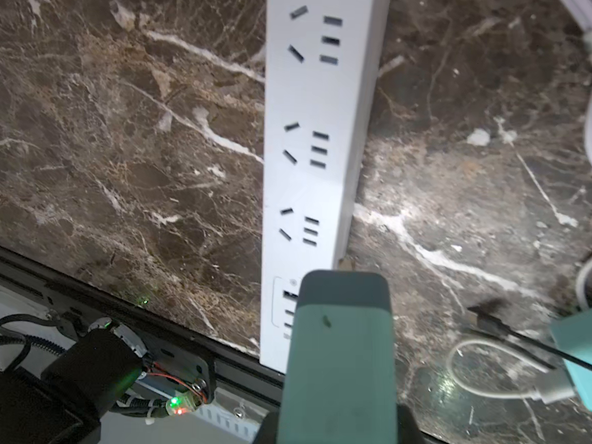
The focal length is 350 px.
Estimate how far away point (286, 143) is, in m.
0.161
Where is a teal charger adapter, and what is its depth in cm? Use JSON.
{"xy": [337, 427], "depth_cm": 7.2}
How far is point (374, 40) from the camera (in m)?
0.141
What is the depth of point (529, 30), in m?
0.138
